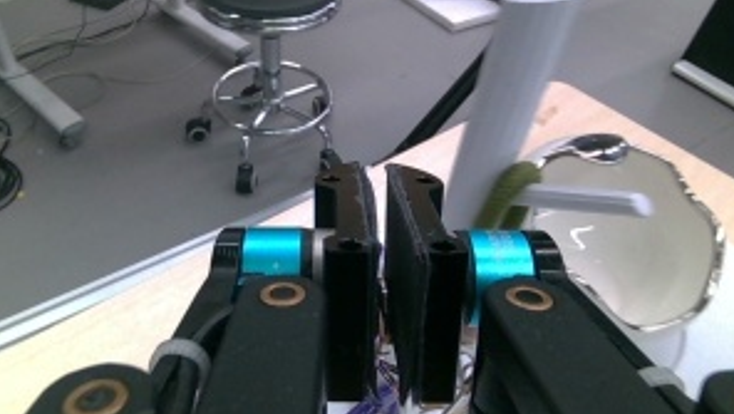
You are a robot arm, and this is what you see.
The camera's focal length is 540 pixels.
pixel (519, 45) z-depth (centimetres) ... 15.0
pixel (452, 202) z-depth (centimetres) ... 19.2
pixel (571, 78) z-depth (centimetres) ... 185.2
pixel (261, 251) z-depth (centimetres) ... 8.6
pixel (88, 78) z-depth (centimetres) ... 155.3
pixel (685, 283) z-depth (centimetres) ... 34.5
